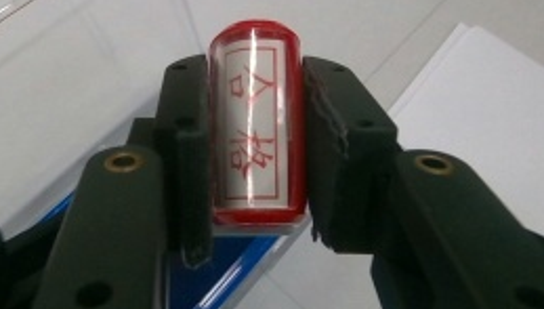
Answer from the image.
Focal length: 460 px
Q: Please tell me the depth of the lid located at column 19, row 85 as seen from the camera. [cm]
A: 23.3 centimeters
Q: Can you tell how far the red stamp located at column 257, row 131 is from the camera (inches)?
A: 4.0 inches
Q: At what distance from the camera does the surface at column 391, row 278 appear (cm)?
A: 8.3 centimeters
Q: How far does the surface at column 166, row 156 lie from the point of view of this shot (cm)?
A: 8.3 centimeters
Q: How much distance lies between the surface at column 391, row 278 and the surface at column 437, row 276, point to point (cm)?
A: 1.8 centimeters
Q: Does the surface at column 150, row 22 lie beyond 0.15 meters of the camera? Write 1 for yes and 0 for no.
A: 1
